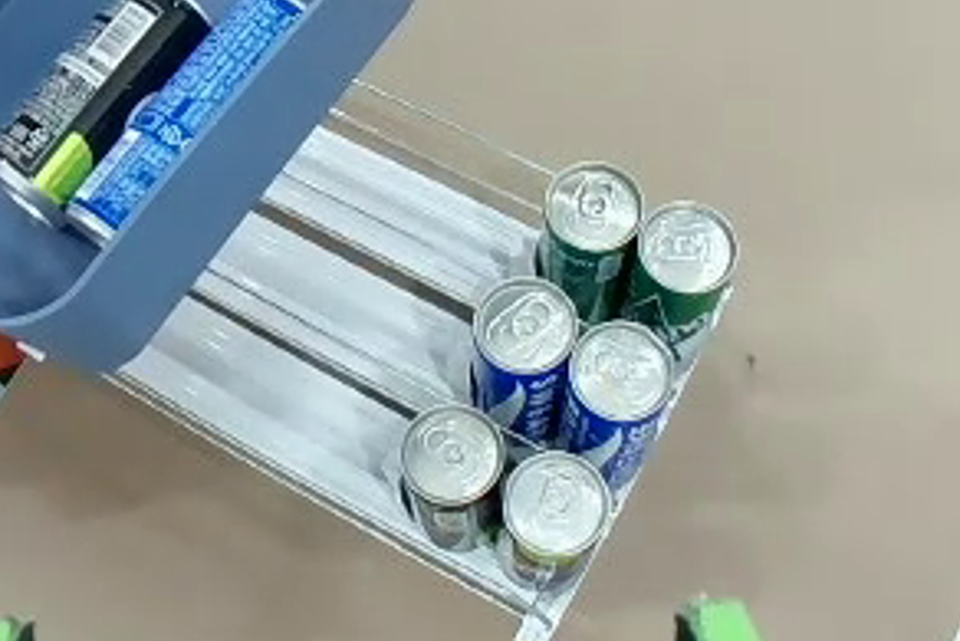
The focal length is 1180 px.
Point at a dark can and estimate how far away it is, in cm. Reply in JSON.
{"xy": [527, 323], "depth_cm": 57.6}
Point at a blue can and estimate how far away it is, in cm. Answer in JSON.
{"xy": [623, 373], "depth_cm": 56.1}
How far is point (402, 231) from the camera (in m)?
0.76
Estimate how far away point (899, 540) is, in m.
0.65
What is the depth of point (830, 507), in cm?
66.1
